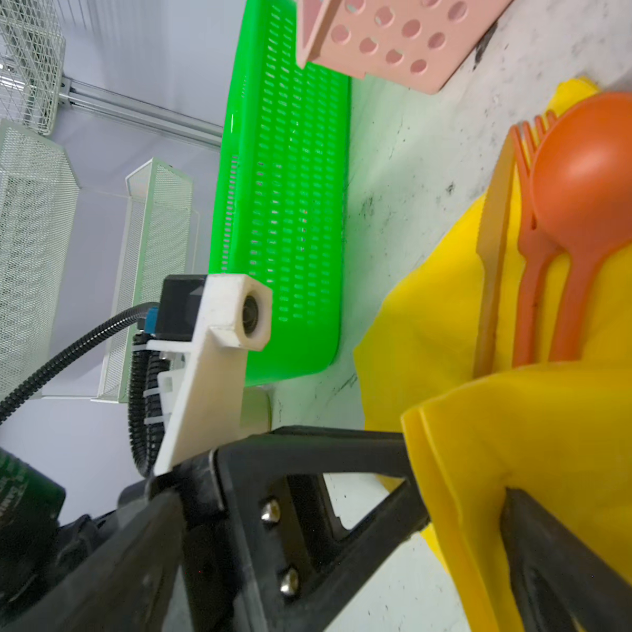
To back the gripper away from the fork at pixel (536,246) along the image's horizontal axis, should it move left or right?
Answer:
left
Is the orange spoon at pixel (606,172) inside the sphere of radius 20 cm centered on the gripper fingertips?
Answer:
Yes.
Would advancing the gripper 10 cm along its pointing direction leave the fingertips short of the point level with the fork at pixel (536,246)?
Answer:
No.
